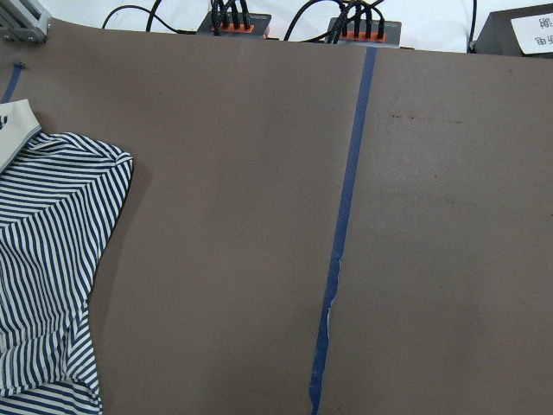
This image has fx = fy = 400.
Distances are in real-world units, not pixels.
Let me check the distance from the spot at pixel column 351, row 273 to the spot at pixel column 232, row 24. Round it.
Approx. 15 inches
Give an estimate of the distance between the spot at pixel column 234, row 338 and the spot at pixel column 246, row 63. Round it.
Approx. 11 inches
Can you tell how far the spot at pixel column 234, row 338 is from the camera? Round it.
Approx. 14 inches
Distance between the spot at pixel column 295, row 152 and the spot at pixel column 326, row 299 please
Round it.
Approx. 6 inches
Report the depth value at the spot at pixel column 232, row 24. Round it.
Approx. 21 inches
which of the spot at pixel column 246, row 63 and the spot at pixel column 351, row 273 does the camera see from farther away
The spot at pixel column 246, row 63
